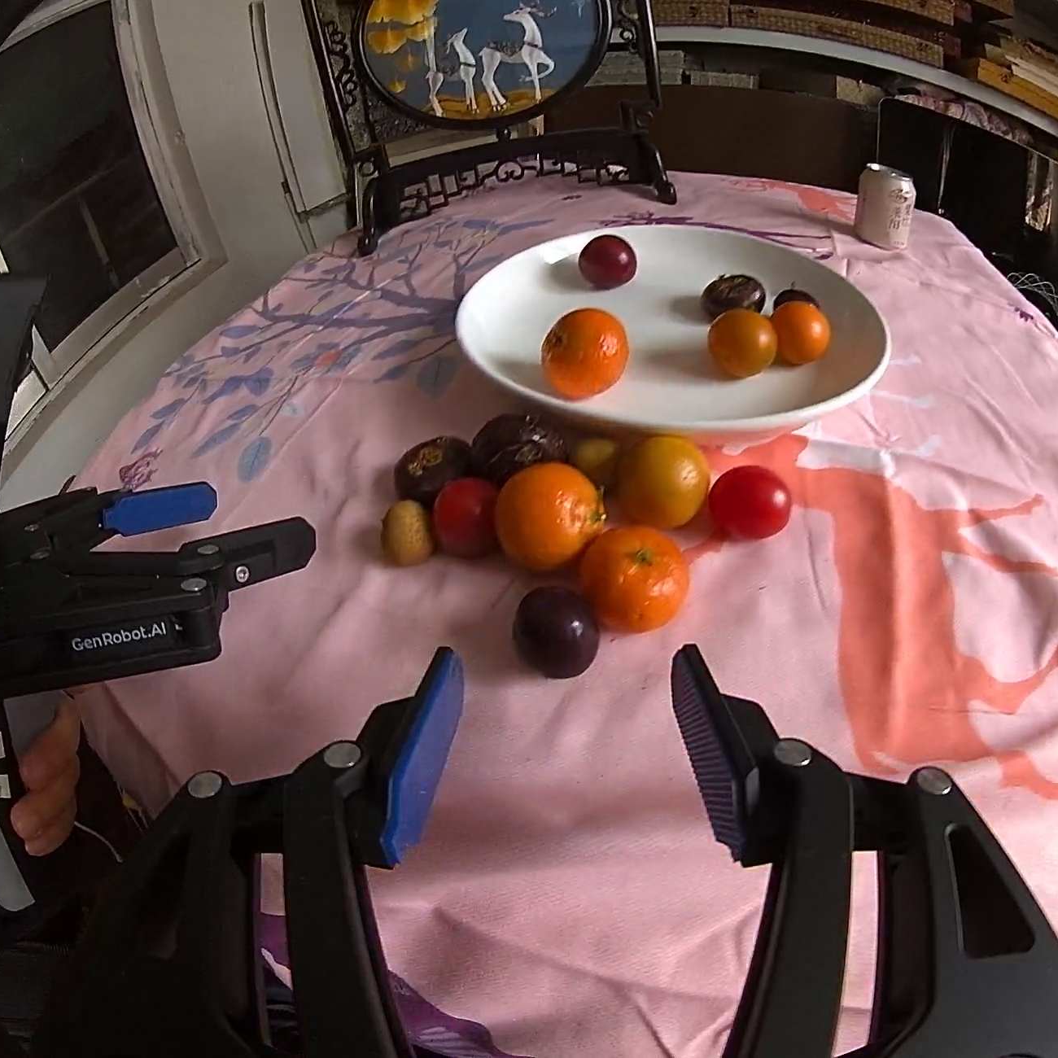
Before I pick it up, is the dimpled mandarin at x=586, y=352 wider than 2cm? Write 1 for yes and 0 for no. 1
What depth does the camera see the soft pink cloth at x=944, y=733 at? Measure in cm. 13.0cm
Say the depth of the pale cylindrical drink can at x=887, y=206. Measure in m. 0.356m
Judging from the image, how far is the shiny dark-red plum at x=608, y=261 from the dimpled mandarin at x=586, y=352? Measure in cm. 13.4cm
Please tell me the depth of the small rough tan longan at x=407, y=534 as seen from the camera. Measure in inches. 7.6in
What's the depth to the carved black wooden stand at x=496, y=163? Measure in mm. 508mm
